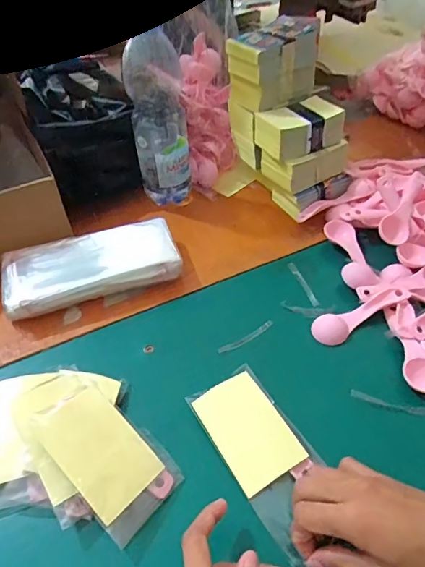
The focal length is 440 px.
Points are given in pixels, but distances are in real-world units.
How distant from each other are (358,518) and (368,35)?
3.267 ft

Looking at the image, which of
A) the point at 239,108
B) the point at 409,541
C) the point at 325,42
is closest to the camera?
the point at 409,541

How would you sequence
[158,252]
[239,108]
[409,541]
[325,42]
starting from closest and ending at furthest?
[409,541], [158,252], [239,108], [325,42]

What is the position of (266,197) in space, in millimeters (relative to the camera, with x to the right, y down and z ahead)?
(75, -119, 616)

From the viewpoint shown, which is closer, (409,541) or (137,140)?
(409,541)

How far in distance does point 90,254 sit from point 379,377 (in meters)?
0.33

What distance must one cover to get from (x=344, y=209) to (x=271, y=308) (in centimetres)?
17.3

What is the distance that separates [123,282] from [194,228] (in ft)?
0.47

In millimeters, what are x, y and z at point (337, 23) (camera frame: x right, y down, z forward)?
(275, -573, 976)

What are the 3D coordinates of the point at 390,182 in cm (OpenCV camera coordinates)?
(21.9, -12.4, 54.5)

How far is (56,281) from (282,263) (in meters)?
0.26

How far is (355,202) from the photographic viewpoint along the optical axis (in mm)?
570

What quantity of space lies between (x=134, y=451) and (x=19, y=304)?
0.20 metres

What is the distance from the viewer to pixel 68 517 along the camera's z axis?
0.34 meters

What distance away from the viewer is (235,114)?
1.934ft

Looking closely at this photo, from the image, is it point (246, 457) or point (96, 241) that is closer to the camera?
point (246, 457)

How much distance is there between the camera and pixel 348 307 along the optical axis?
46.8cm

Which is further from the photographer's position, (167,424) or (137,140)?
(137,140)

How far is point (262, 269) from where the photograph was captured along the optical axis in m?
0.52

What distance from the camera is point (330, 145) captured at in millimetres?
554

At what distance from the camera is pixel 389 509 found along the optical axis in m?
0.28

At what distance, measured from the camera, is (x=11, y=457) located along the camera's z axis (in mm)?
362

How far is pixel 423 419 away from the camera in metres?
0.40
